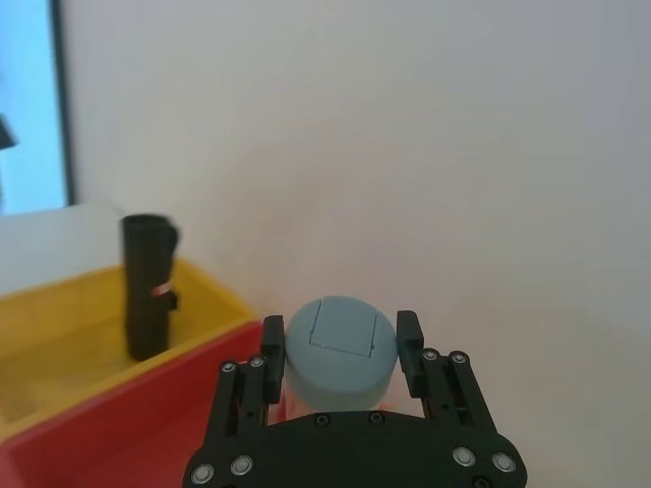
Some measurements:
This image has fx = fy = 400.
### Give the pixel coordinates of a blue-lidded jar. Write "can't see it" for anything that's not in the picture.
(340, 351)

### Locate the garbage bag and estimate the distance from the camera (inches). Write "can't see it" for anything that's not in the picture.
can't see it

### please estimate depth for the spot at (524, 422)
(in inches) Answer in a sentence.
Seen from the camera, the spot at (524, 422) lies at a depth of 12.8 inches.

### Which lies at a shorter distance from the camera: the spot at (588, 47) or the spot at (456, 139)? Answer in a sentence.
Looking at the spot at (588, 47) and the spot at (456, 139), the camera sits closer to the spot at (588, 47).

